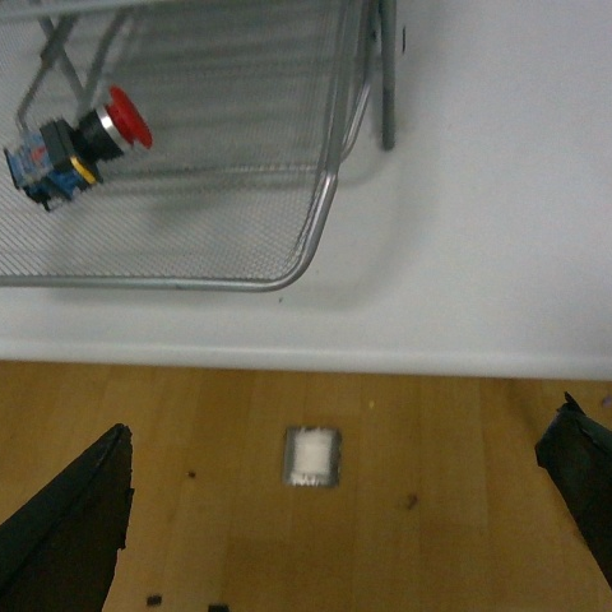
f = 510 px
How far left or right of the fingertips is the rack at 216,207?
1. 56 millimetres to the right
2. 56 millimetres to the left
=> 2
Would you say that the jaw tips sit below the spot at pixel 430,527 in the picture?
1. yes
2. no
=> 2
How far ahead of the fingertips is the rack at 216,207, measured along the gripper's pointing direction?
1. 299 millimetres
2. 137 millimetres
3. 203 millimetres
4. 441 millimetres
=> 1
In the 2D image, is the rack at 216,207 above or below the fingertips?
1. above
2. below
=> 1
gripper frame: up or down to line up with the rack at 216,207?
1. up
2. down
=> 2
